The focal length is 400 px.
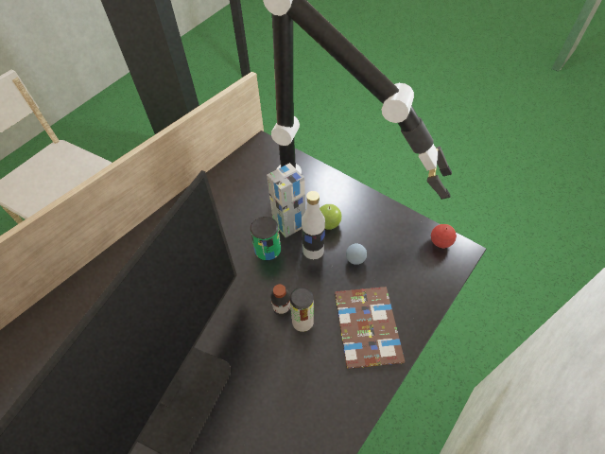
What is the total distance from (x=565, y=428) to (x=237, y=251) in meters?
0.82

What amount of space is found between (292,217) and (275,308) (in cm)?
26.3

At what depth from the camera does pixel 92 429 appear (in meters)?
0.62

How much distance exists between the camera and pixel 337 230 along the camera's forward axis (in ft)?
3.84

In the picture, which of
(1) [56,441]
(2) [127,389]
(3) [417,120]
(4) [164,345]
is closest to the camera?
(1) [56,441]

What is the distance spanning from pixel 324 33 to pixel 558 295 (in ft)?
5.87

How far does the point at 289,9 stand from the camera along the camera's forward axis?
0.85 meters

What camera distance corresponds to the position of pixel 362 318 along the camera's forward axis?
0.99 m

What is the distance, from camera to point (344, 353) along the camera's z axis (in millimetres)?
943

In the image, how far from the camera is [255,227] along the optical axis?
1046 millimetres

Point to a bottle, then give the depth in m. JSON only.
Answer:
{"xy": [313, 228], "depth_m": 1.000}

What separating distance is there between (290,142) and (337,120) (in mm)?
1788

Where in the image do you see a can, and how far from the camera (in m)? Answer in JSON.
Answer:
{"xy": [266, 237], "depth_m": 1.028}

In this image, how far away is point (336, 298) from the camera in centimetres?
102.7

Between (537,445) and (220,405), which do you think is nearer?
(537,445)

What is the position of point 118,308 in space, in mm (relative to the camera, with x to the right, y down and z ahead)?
(-275, 122, 596)

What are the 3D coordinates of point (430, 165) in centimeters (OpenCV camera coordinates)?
(32.9, -15.7, 102.5)

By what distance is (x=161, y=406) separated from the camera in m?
0.88

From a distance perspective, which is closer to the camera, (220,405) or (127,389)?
(127,389)
